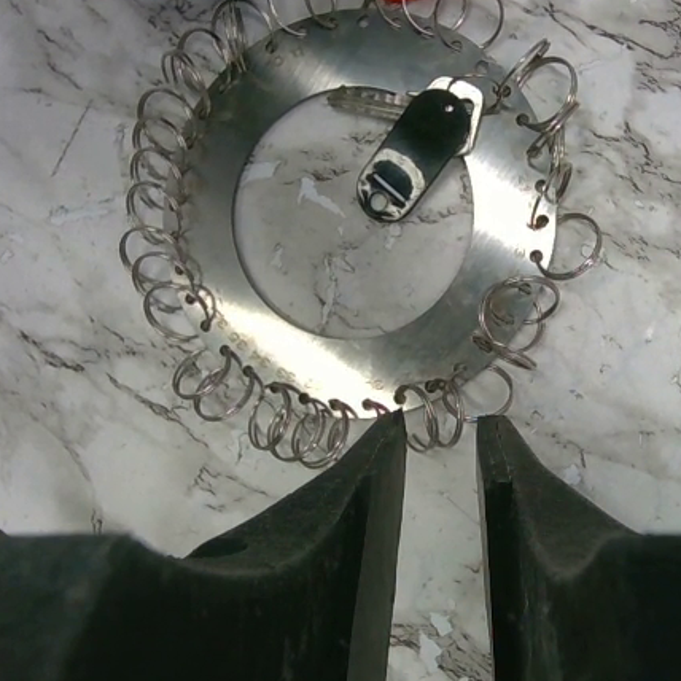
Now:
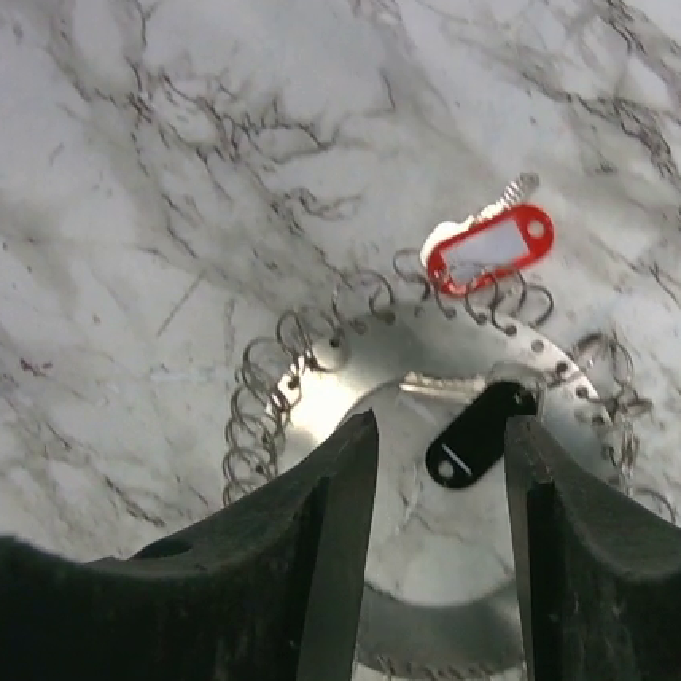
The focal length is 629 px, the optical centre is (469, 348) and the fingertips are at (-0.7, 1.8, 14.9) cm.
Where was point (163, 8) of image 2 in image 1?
out of view
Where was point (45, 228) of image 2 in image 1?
out of view
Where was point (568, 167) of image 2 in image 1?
out of view
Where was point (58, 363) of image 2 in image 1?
out of view
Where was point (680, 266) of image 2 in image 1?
[576, 0]
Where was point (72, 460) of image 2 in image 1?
out of view
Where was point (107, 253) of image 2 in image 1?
out of view
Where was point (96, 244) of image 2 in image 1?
out of view
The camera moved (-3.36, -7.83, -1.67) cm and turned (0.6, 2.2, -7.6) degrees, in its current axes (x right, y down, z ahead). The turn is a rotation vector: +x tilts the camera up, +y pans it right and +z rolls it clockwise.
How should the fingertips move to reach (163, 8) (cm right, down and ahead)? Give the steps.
Match in image 1: out of view, so can't triangulate
Depth by eye ≈ 24.9 cm
Right of the camera ≈ -12.3 cm
Down from the camera ≈ -13.6 cm
Offset = (right, down, depth) − fingertips = (-12.3, -13.6, 24.9) − (-0.7, 1.8, 14.9) = (-11.6, -15.4, 10.0) cm
If I closed now, would that point be between the fingertips? no
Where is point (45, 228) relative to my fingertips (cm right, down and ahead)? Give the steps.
Match in image 1: out of view, so can't triangulate
Depth by eye ≈ 25.2 cm
Right of the camera ≈ -17.2 cm
Down from the camera ≈ -4.9 cm
Offset = (right, down, depth) − fingertips = (-17.2, -4.9, 25.2) − (-0.7, 1.8, 14.9) = (-16.5, -6.7, 10.3) cm
If I closed now, would that point be between the fingertips? no
